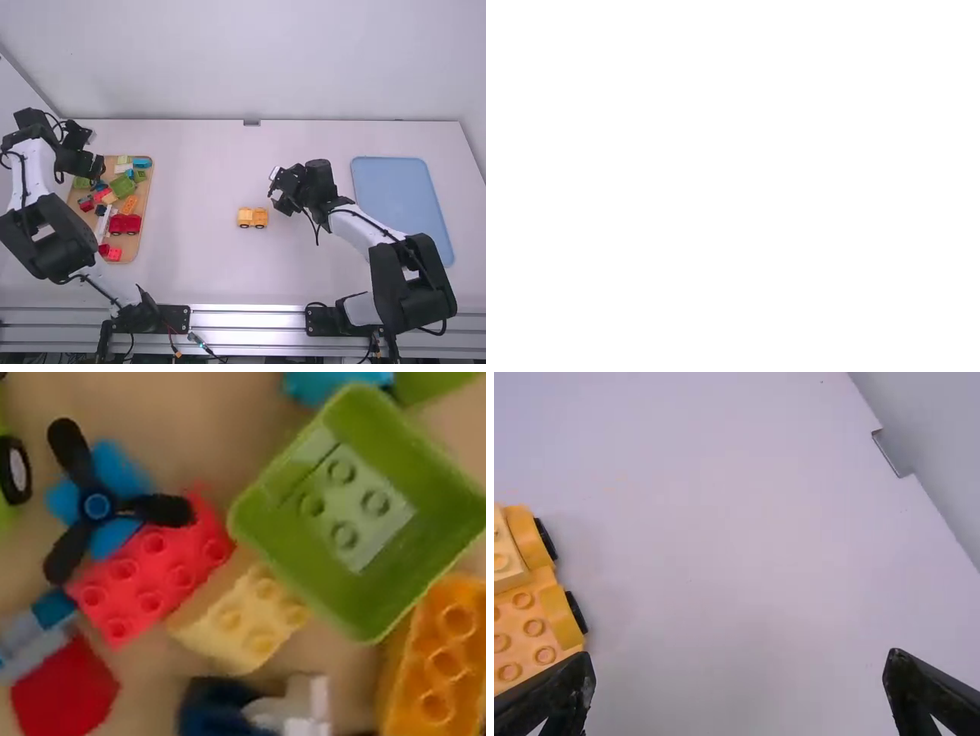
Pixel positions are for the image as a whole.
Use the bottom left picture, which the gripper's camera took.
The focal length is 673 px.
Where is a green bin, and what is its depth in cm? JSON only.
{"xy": [303, 568], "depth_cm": 23.1}
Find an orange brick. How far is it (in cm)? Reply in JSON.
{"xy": [443, 664], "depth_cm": 24.4}
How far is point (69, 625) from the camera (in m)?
0.270
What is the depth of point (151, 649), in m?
0.275
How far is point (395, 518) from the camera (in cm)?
23.8
